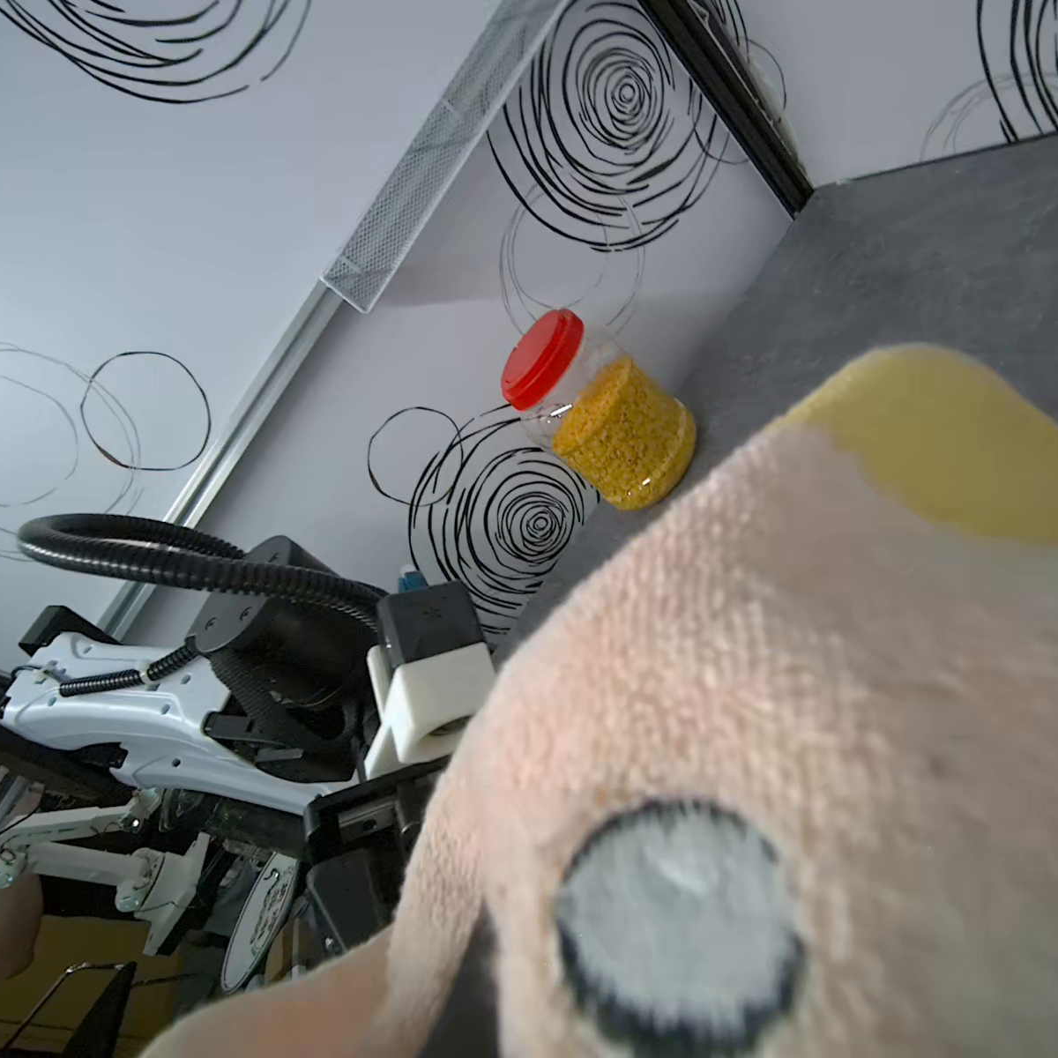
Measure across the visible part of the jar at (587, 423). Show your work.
True span ≈ 12.1 cm
Opposite edges: (559, 457), (638, 365)
Apparent span = √((638 - 559)² + (457 - 365)²) = 121 px
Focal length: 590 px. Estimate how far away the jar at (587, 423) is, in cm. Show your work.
Distance from the camera = focal length · true span / apparent span = 590 · 12.1 / 121 = 59.0 cm
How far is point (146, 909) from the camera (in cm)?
113.1
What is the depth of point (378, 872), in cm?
21.1
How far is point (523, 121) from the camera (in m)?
0.674
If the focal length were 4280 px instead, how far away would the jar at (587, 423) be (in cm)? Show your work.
Distance from the camera = focal length · true span / apparent span = 4280 · 12.1 / 121 = 428.0 cm
